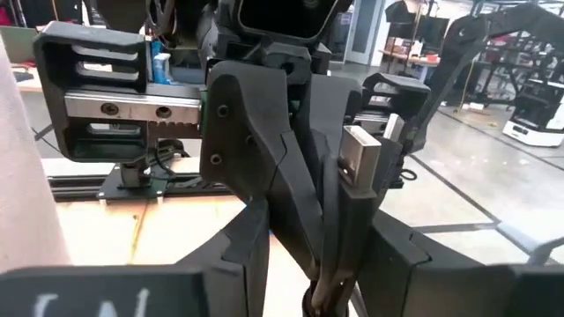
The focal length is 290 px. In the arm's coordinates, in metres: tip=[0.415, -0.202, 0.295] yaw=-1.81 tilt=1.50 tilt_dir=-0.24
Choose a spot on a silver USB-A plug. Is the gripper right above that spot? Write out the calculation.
Silver USB-A plug: pixel (361, 158)
Going straight down, the gripper lands at: (310, 210)
Offset right in the image ≈ 0.008 m
Offset up in the image ≈ -0.017 m, after correcting for the viewing angle (in raw pixels, the point is above the landing spot)
Image right, in the arm's axes = (cos(yaw), sin(yaw)) = (cos(-1.81), sin(-1.81)) = (-0.237, -0.972)
Image up, in the arm's axes = (-sin(yaw), cos(yaw)) = (0.972, -0.237)
Move = offset right * image right + offset up * image up = 0.008 * (-0.237, -0.972) + (-0.017) * (0.972, -0.237) = (-0.018, -0.004) m
Goal = tip + move = (0.415, -0.202) + (-0.018, -0.004) = (0.397, -0.206) m
Length of the move = sqrt((-0.018)^2 + (-0.004)^2) = 0.018 m
Lined up (within 0.02 m)? 0.018 < 0.02, so yes
